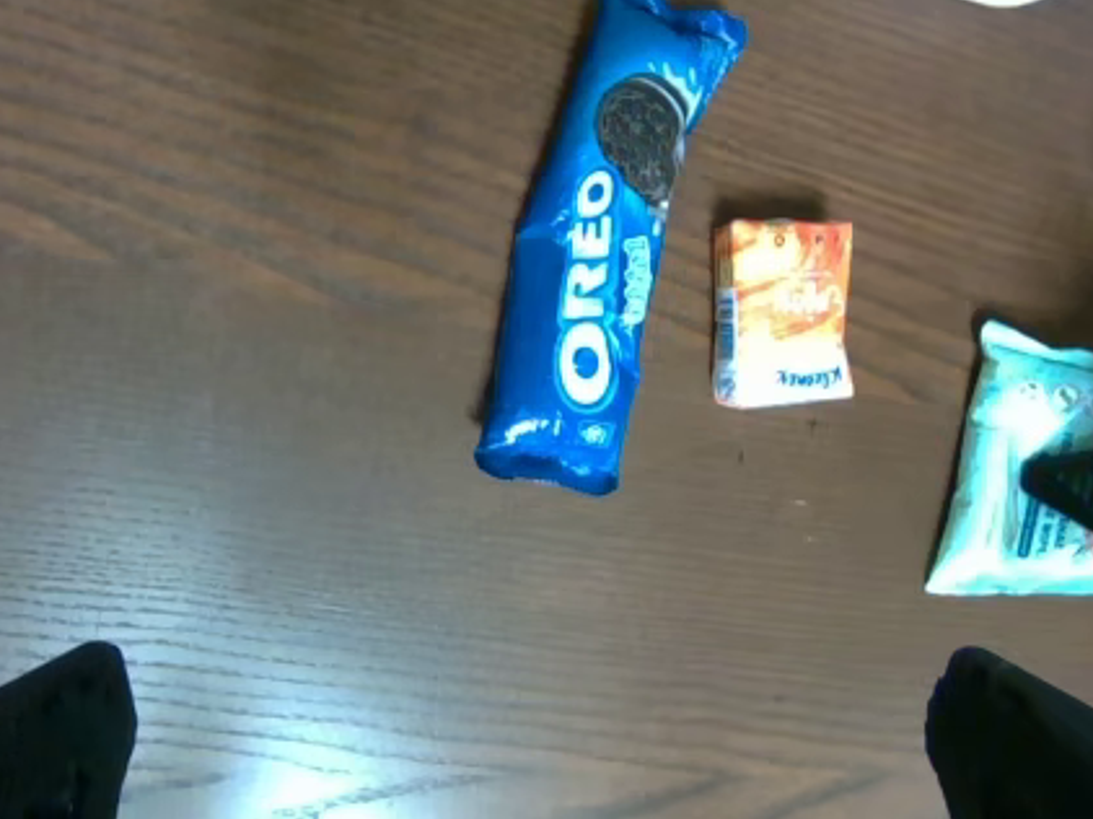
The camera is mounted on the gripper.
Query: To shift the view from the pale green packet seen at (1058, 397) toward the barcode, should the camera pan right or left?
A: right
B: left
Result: B
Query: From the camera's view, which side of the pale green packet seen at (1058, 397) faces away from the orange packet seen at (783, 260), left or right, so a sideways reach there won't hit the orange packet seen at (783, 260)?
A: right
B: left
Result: A
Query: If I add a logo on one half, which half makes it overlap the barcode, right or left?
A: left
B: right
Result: B
